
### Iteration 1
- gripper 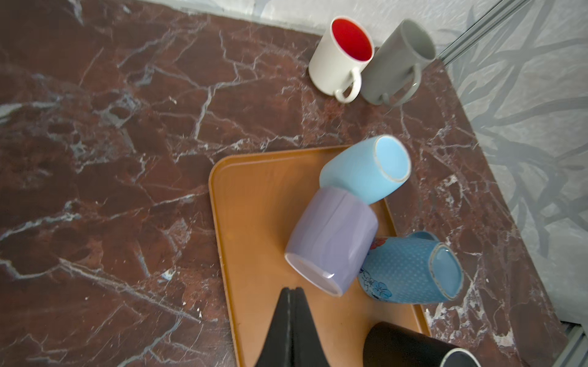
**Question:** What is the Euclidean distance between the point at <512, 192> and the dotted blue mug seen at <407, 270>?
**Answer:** About 58.1 cm.

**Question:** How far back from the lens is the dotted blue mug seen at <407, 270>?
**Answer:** About 22.9 cm.

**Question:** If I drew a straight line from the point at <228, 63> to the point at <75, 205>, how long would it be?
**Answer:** About 25.6 cm.

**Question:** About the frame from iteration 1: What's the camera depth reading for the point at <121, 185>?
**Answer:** About 22.6 cm.


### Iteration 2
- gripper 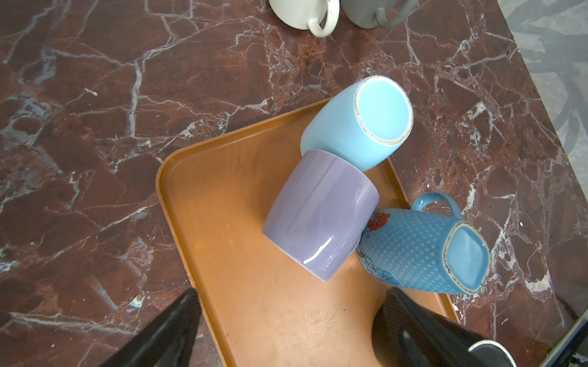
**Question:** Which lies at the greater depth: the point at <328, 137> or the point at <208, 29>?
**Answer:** The point at <208, 29>.

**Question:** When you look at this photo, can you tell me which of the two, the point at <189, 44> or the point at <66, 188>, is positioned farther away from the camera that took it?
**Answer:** The point at <189, 44>.

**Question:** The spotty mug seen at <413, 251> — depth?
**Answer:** About 18.4 cm.

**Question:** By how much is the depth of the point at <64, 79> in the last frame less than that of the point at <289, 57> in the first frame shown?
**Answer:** 17.0 cm.

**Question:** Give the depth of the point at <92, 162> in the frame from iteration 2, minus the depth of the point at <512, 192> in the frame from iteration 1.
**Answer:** -35.8 cm.

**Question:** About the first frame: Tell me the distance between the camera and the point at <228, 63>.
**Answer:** About 32.3 cm.

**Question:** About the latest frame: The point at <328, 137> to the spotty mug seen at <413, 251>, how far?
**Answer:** About 12.3 cm.

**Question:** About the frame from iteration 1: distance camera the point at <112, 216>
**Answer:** About 21.5 cm.

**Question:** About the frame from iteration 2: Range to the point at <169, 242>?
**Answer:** About 21.1 cm.

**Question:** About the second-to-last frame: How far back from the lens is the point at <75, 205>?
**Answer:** About 20.7 cm.

